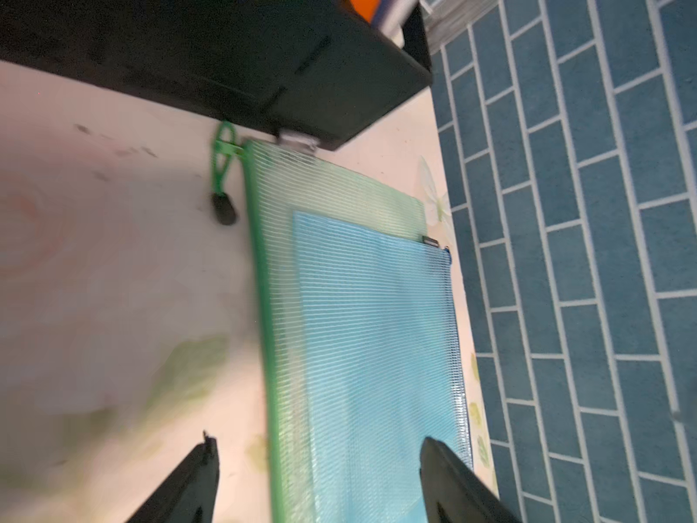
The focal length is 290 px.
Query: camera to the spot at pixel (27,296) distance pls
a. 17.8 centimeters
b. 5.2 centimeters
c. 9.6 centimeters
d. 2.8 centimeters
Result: c
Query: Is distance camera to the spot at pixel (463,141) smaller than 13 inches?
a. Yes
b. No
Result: b
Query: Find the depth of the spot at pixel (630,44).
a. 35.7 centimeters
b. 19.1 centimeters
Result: a
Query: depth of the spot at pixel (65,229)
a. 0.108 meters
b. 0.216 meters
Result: a
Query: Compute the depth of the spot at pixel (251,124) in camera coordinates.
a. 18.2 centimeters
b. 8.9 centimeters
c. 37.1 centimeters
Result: a
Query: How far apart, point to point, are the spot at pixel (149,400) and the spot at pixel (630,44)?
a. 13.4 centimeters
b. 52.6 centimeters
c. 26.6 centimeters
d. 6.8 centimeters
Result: b
